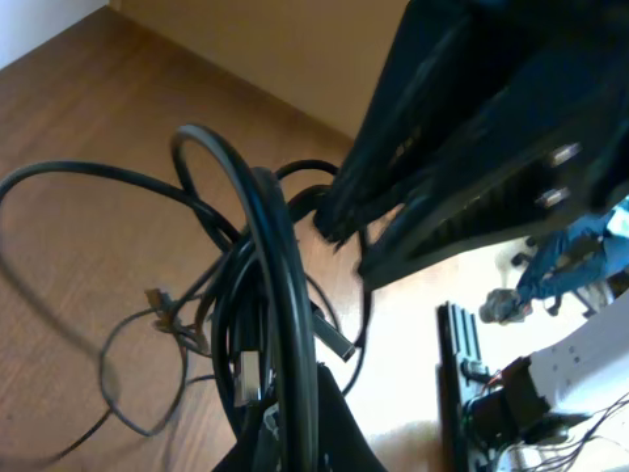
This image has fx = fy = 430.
How far is it from pixel (127, 452) over to pixel (17, 159)? [mm]
=> 368 mm.
How far is it from pixel (113, 321) over to pixel (102, 252)? [mm]
=> 89 mm.
How far is it from pixel (74, 148) over to pixel (117, 342)? [mm]
=> 281 mm.
Do you think pixel (127, 452) or pixel (102, 252) is closer to the camera?
=> Pixel (127, 452).
how far away is pixel (74, 148) from the camera in this shot
[mm]
=> 557 mm.
If I'm looking through this camera, how far away is pixel (113, 321)? [mm]
=> 445 mm.
